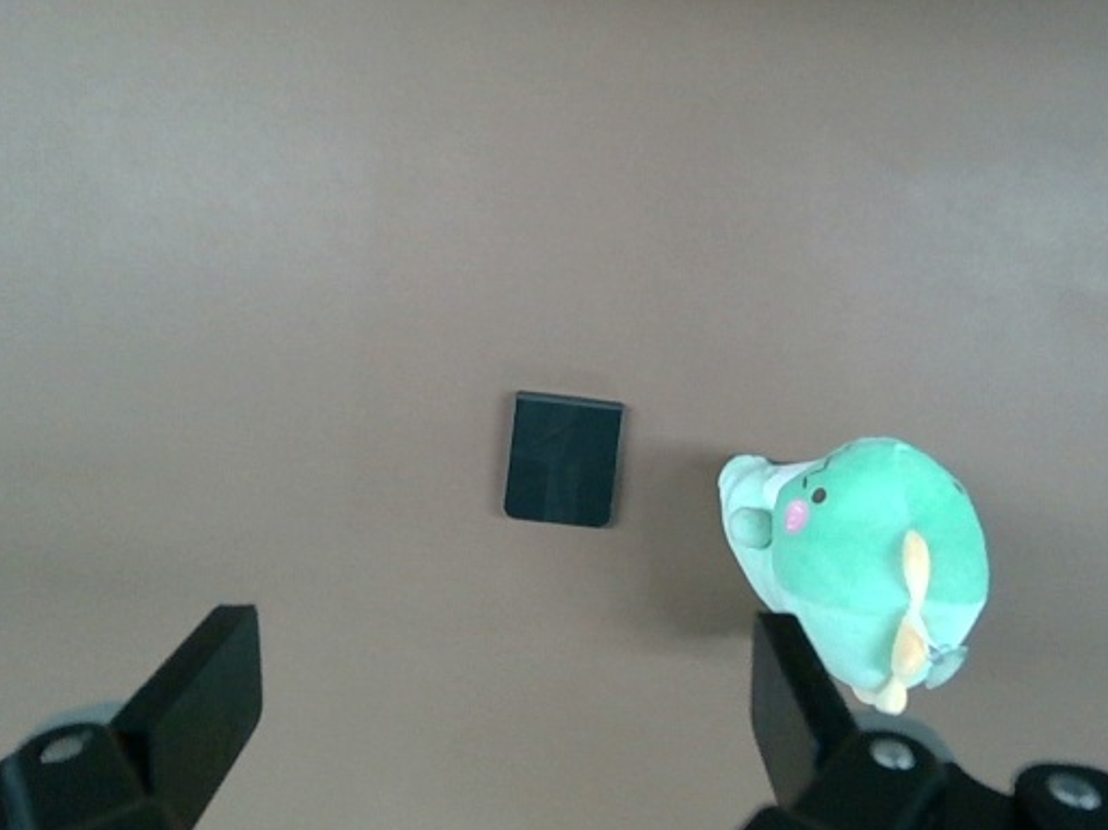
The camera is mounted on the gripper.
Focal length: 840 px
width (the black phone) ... 7.5 centimeters
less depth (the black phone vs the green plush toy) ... the green plush toy
